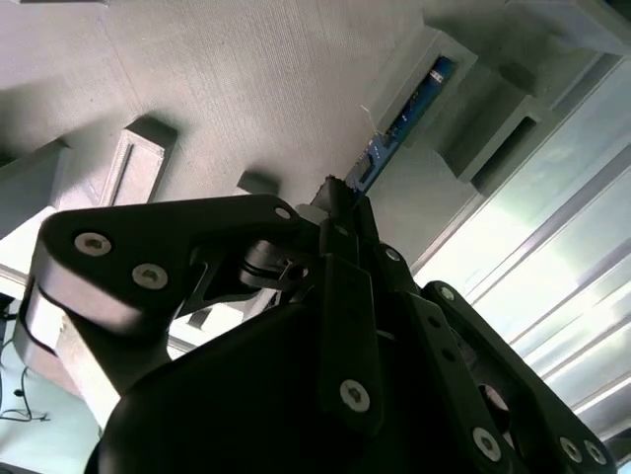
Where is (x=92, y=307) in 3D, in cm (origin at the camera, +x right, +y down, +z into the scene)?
(-4.0, 1.3, 7.0)

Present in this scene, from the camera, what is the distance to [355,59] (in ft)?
0.464

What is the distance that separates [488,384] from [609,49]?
4.02 inches

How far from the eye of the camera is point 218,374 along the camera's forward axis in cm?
6.6

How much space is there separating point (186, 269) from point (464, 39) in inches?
4.85

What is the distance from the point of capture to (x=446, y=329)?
3.77 inches

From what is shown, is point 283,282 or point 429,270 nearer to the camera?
point 283,282

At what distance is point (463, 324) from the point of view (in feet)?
0.375

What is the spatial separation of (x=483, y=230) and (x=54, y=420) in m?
2.008

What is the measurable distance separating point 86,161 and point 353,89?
0.117 m

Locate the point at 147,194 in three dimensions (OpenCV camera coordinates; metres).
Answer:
(-0.070, -0.017, 0.164)

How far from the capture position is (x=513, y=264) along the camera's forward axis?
19.5cm

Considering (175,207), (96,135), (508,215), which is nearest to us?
(175,207)

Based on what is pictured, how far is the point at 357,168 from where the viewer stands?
6.11 inches

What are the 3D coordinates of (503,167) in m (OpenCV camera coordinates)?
(0.066, -0.023, 0.135)

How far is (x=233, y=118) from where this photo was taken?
0.154 metres

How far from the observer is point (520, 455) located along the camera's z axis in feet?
0.286

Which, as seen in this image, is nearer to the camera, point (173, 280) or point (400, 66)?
point (173, 280)

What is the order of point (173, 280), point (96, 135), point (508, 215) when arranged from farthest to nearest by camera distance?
1. point (508, 215)
2. point (96, 135)
3. point (173, 280)

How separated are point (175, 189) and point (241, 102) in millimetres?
50

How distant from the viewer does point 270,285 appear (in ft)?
0.379

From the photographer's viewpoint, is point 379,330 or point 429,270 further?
point 429,270

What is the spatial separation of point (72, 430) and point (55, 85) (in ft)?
6.537
